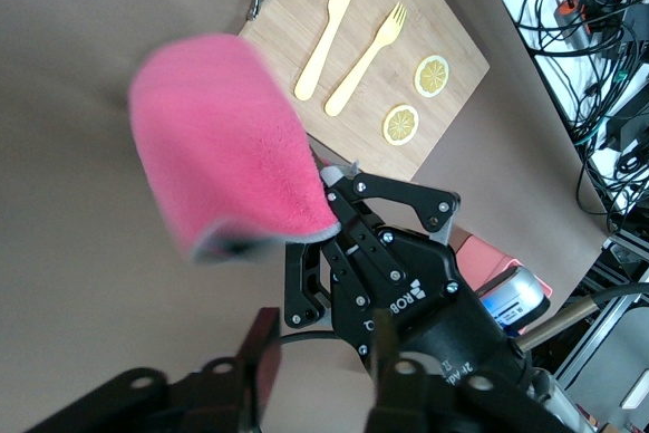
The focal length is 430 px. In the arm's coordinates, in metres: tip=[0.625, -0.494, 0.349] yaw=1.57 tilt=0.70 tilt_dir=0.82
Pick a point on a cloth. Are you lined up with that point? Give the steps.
Cloth: pixel (223, 148)
Where the gripper would land if it went straight down: (245, 215)
Error right in the picture: about 0.002 m
Error up in the picture: about 0.026 m
Picture right, in the arm's axes = (cos(yaw), sin(yaw)) = (cos(1.57), sin(1.57)) = (0.001, 1.000)
Picture up, in the arm's axes = (-sin(yaw), cos(yaw)) = (-1.000, 0.001)
Move = error right * picture right + error up * picture up = 0.002 * (0.001, 1.000) + 0.026 * (-1.000, 0.001) = (-0.026, 0.002) m
Goal = tip + move = (0.625, -0.494) + (-0.026, 0.002) = (0.599, -0.492) m
Distance to move = sqrt((-0.026)^2 + 0.002^2) = 0.026 m
Lined up (within 0.02 m)? 0.026 >= 0.02, so no
